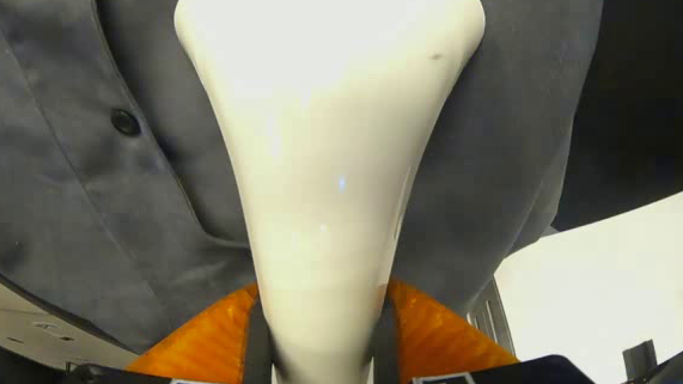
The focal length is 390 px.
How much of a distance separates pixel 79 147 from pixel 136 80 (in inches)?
2.19

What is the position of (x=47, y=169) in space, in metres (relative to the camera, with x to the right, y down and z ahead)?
(-0.164, -0.006, 0.175)

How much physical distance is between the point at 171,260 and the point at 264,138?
0.502ft

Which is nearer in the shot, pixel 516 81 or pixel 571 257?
pixel 516 81

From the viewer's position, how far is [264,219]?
114 millimetres

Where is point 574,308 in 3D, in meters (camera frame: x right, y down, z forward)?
(0.384, 0.241, 0.545)

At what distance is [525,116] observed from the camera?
0.156m

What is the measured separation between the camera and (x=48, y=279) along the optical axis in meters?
0.238

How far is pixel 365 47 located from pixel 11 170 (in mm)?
217

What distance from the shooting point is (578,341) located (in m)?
0.512

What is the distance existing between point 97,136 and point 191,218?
67 millimetres

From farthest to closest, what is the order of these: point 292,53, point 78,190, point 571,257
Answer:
point 571,257
point 78,190
point 292,53

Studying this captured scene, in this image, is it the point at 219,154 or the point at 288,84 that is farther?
the point at 219,154

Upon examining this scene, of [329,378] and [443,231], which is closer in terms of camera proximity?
[329,378]

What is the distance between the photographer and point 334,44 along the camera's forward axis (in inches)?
3.92

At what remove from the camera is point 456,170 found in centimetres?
17.8

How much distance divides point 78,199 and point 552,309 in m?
0.651

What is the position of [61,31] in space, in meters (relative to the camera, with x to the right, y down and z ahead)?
(-0.113, -0.068, 0.114)

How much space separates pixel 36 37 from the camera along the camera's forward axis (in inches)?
4.54

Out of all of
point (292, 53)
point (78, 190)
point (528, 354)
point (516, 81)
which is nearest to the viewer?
point (292, 53)

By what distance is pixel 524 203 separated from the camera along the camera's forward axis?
19.2 centimetres

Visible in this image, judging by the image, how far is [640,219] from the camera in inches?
24.17

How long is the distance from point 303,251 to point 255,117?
0.046 metres
